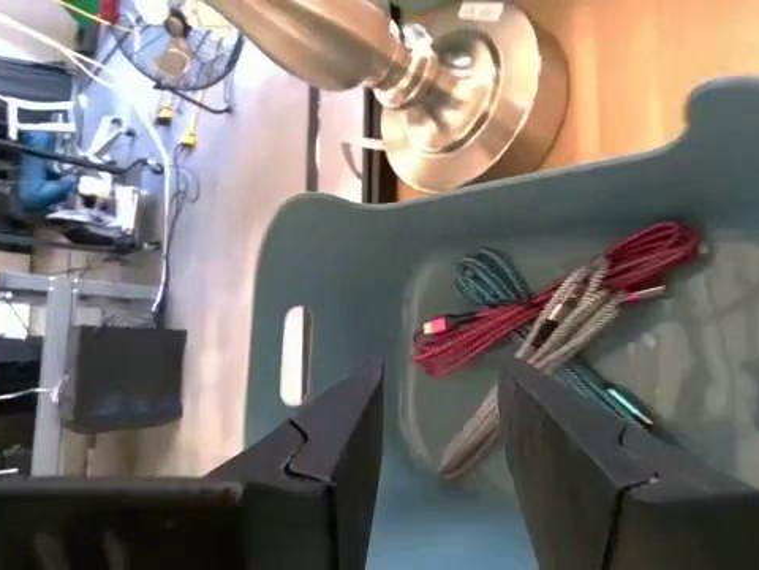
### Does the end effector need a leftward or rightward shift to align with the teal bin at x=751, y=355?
right

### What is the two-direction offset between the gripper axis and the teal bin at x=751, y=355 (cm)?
15 centimetres to the right; 5 centimetres down

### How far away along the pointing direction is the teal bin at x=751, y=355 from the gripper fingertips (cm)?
11 centimetres

